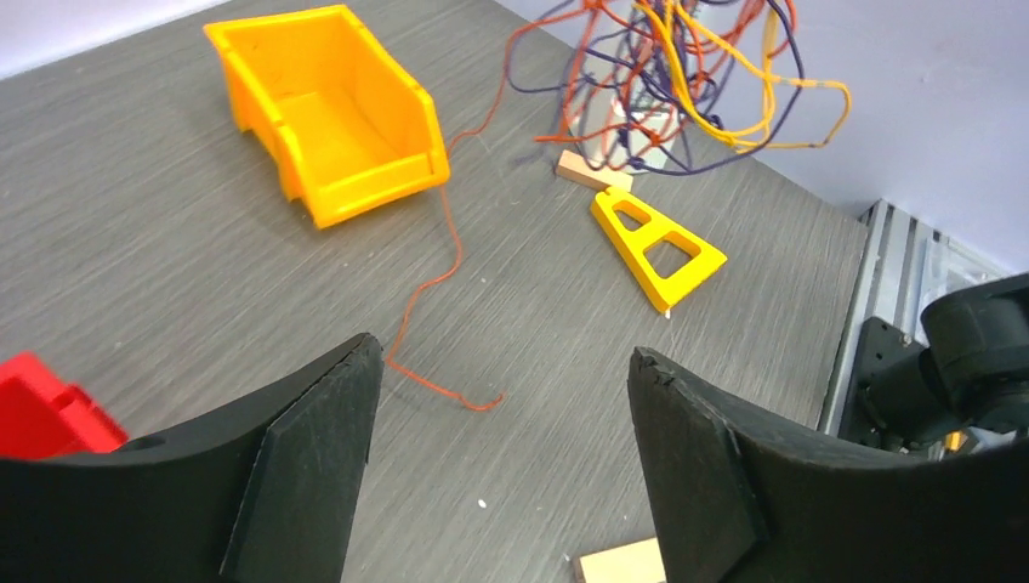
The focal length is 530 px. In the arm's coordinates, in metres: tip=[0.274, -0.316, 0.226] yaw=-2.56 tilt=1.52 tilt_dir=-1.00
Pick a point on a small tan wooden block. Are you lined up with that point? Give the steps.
Small tan wooden block: at (598, 179)
Going straight down, the gripper lands at: (434, 532)
Gap right in the image ≈ 0.130 m
Gap up in the image ≈ 0.323 m
Image right, in the arm's axes = (cos(yaw), sin(yaw)) = (cos(-2.56), sin(-2.56)) = (-0.836, -0.549)
Image up, in the arm's axes = (-sin(yaw), cos(yaw)) = (0.549, -0.836)
Move = gap right * image right + gap up * image up = 0.130 * (-0.836, -0.549) + 0.323 * (0.549, -0.836) = (0.069, -0.341) m
New position = tip + move = (0.274, -0.316) + (0.069, -0.341) = (0.343, -0.657) m
Length of the move = sqrt(0.069^2 + (-0.341)^2) = 0.348 m
Lined up (within 0.02 m)? 0.348 >= 0.02, so no
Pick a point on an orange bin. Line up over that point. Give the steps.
Orange bin: at (330, 102)
Going straight down, the gripper lands at: (434, 532)
Gap right in the image ≈ -0.133 m
Gap up in the image ≈ 0.370 m
Image right, in the arm's axes = (cos(yaw), sin(yaw)) = (cos(-2.56), sin(-2.56)) = (-0.836, -0.549)
Image up, in the arm's axes = (-sin(yaw), cos(yaw)) = (0.549, -0.836)
Move = gap right * image right + gap up * image up = -0.133 * (-0.836, -0.549) + 0.370 * (0.549, -0.836) = (0.314, -0.236) m
New position = tip + move = (0.274, -0.316) + (0.314, -0.236) = (0.588, -0.552) m
Length of the move = sqrt(0.314^2 + (-0.236)^2) = 0.393 m
Lined up to begin with (within 0.02 m)? 0.393 >= 0.02, so no
